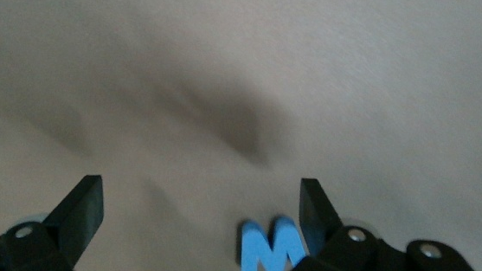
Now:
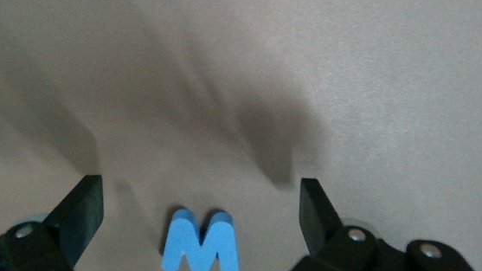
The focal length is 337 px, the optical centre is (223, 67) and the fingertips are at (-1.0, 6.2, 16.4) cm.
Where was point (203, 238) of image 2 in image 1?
[273, 244]
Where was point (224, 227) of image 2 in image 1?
[289, 231]
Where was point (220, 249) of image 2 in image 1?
[289, 251]
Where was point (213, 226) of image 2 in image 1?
[279, 232]
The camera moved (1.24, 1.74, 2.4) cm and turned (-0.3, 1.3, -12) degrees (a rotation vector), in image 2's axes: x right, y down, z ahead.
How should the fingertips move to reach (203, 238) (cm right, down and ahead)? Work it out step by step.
Match in image 1: (273, 244)
Lens distortion: small
With the camera's turn undone = (273, 244) rotated by (0.3, -1.3, 12) degrees = (228, 247)
Parallax in x = 228 - 203 = 25 px
Pixels from centre = 228 - 223 = 5 px
Depth = (focal length * move right - pixels from centre * move ahead) / parallax = (337 * 1.24 - 5 * 2.4) / 25 = (417.88 - 12) / 25 = 405.88 / 25 = 16.2 cm
Right of the camera = (x - centre x) * depth / focal length = (203 - 223) * 16.2 / 337 = -1.0 cm
Down from the camera = (y - centre y) * depth / focal length = (238 - 67) * 16.2 / 337 = 8.2 cm
Offset = (right, down, depth) - fingertips = (-1.0, 8.2, 16.2) - (-1.0, 6.2, 16.4) = (0.0, 2.0, -0.2) cm
Between the fingers? no
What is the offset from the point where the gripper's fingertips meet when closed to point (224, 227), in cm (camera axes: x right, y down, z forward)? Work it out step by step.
Match in image 1: (289, 231)
Lens distortion: small
With the camera's turn undone = (289, 231) rotated by (0.3, -1.3, 12) degrees = (246, 238)
Parallax in x = 246 - 224 = 22 px
Pixels from centre = 246 - 223 = 23 px
Depth = (focal length * move right - pixels from centre * move ahead) / parallax = (337 * 1.24 - 23 * 2.4) / 22 = (417.88 - 55.2) / 22 = 362.68 / 22 = 16.5 cm
Right of the camera = (x - centre x) * depth / focal length = (224 - 223) * 16.5 / 337 = 0.0 cm
Down from the camera = (y - centre y) * depth / focal length = (227 - 67) * 16.5 / 337 = 7.8 cm
Offset = (right, down, depth) - fingertips = (0.0, 7.8, 16.5) - (-1.0, 6.2, 16.4) = (1.0, 1.6, 0.1) cm
Between the fingers? maybe
